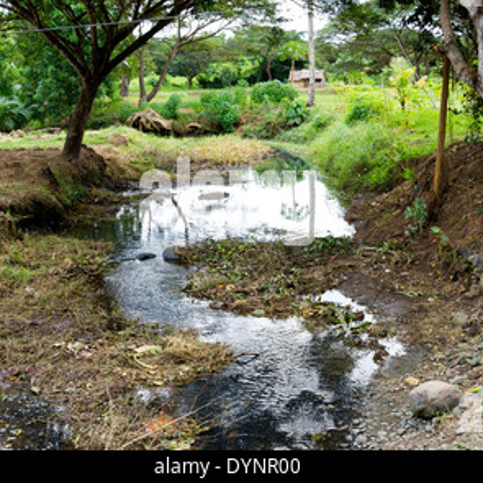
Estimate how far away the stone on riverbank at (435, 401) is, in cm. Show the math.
Opposite edges: (408, 399), (460, 399)
Physical size ≈ 37.6 cm
Apparent size = 460 - 408 = 52 px
Focal length ≈ 590 px
Distance from the camera = focal length × physical size / apparent size = 590 × 37.6 / 52 = 426.6 cm
